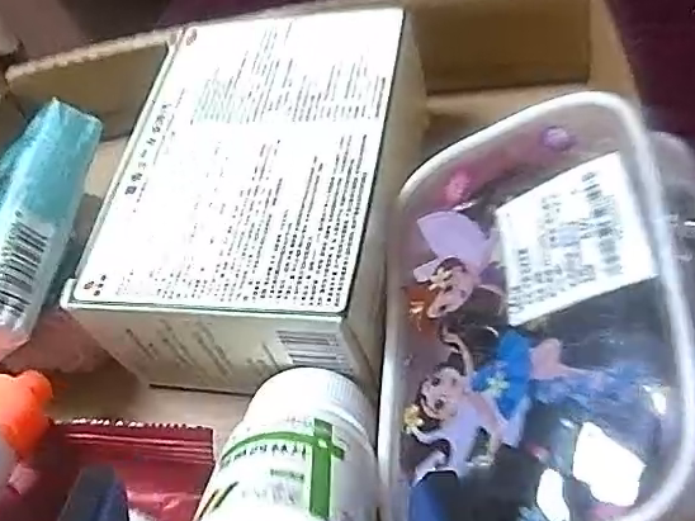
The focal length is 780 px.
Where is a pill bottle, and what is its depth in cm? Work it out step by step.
Position in the image: (289, 503)
Endpoints: (202, 497), (377, 517)
Apparent size = √((377 - 202)² + (517 - 497)²) = 176 px
Real size ≈ 3.3 cm
Depth = focal length · real size / apparent size = 780 · 3.3 / 176 = 14.6 cm
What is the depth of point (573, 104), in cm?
15.3
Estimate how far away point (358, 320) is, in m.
0.162
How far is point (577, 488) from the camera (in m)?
0.120
